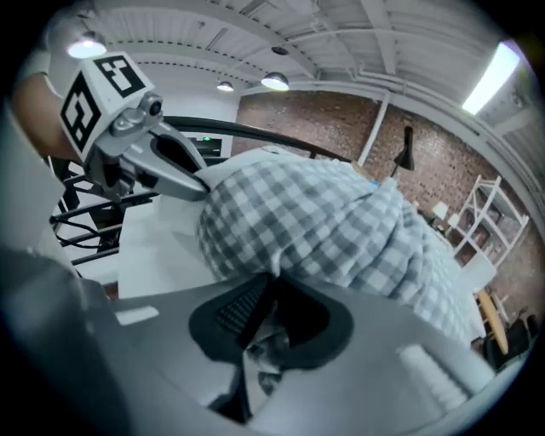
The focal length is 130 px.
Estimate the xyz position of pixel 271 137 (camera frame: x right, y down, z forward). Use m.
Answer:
(-0.020, -0.550, 0.872)

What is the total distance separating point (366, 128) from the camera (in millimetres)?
1972

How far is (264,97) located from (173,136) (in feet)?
17.96

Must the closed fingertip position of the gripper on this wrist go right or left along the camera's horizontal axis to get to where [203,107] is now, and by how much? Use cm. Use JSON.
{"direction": "left", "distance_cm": 289.2}

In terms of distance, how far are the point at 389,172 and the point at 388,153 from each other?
1.173ft

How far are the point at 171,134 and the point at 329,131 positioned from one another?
3327mm

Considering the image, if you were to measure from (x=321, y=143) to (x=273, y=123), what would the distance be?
1.94m

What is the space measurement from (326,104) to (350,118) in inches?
29.07

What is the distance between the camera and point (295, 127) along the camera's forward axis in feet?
10.52

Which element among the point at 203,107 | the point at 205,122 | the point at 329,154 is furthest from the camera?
the point at 203,107

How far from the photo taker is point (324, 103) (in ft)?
7.96

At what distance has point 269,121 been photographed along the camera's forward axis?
3.85 metres

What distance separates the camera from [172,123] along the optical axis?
17.52 inches

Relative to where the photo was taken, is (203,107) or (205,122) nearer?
(205,122)

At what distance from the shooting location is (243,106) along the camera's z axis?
15.450 feet

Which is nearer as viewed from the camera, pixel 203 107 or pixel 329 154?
pixel 329 154

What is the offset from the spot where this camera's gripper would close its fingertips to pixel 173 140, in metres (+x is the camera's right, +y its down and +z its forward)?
(-0.114, -0.140, 0.013)

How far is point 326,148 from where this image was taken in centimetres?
272.5

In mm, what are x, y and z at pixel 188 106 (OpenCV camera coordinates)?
(-3335, -4118, 3619)

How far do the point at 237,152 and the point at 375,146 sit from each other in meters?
5.50

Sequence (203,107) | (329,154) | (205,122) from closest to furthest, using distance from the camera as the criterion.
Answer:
(205,122)
(329,154)
(203,107)

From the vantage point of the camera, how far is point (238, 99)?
4643 mm

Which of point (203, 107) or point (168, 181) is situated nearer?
point (168, 181)

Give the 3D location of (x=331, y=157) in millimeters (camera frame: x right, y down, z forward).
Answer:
(813, -775, 1644)

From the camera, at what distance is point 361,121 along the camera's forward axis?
6.556 ft

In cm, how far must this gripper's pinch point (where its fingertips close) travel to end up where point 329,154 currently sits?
184.2
